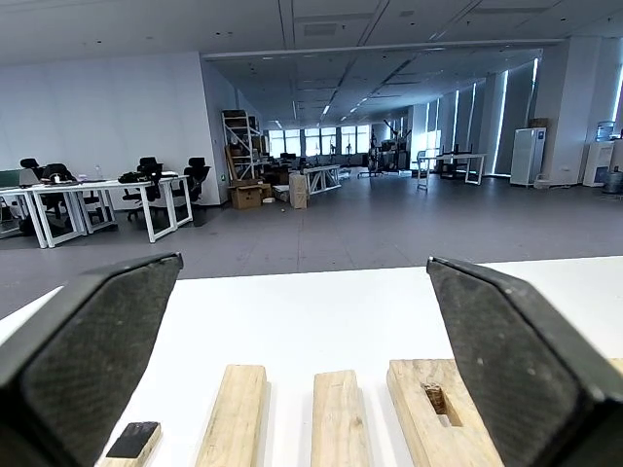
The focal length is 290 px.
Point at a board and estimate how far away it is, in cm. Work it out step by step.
Pixel: (338, 425)
Endpoints: (312, 418), (364, 418)
Size in the image = 364 - 312 = 52 px
True size ≈ 3.5 cm
Distance from the camera = focal length · true size / size in the image = 290 · 3.5 / 52 = 19.5 cm
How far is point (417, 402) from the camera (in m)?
0.209
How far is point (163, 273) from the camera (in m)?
0.086
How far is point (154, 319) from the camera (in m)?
0.080
